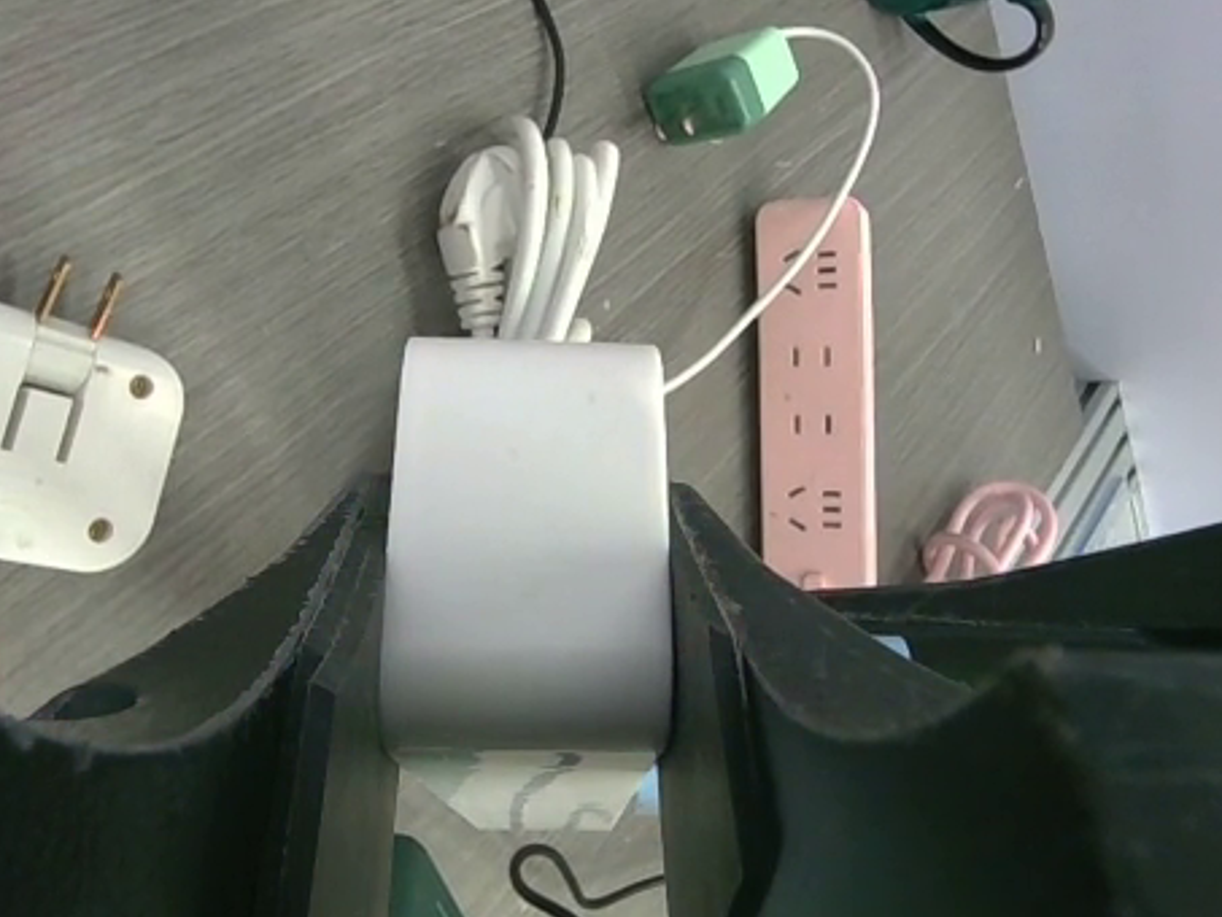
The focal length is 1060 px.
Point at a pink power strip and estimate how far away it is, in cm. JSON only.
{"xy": [818, 327], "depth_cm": 43.6}
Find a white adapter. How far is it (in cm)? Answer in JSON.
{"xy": [20, 430], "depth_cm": 24.2}
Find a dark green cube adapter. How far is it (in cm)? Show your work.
Position in the image: (726, 84)
Edge pixels: (651, 113), (795, 65)
Span in pixels = √((795 - 651)² + (113 - 65)²) = 152 px
Actual span ≈ 5.9 cm
Depth = focal length × actual span / span in pixels = 1060 × 5.9 / 152 = 41.1 cm
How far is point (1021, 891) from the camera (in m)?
0.04
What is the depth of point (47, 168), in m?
0.26
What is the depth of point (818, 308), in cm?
43.5
